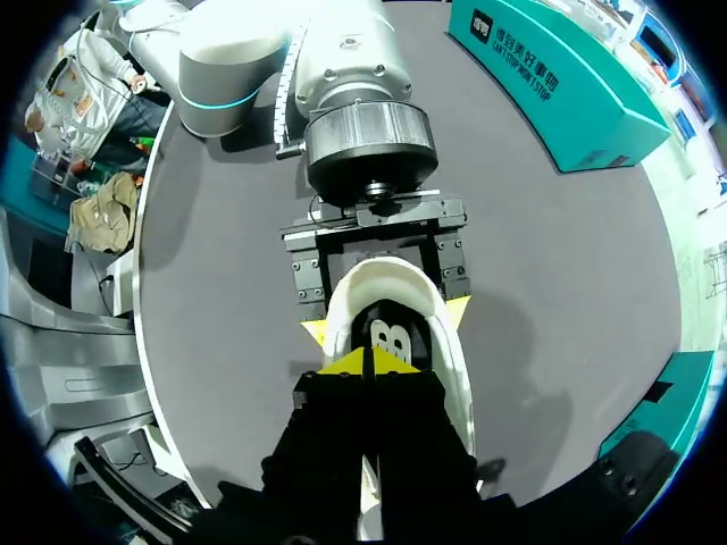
Depth ordering question: the spot at (283,249) in front of the spot at (307,133) relative to the camera?
A: Yes
B: No
B: No
Who's farther from the camera here, the spot at (299,99) or the spot at (317,159)?
A: the spot at (317,159)
B: the spot at (299,99)
B: the spot at (299,99)
What's the 3D distance the spot at (245,319) to the spot at (317,159)?
A: 19.0 cm
B: 32.8 cm
A: 19.0 cm
How far is the spot at (245,319) from where the picture was taken?
A: 21.7 cm
B: 10.2 cm
A: 21.7 cm
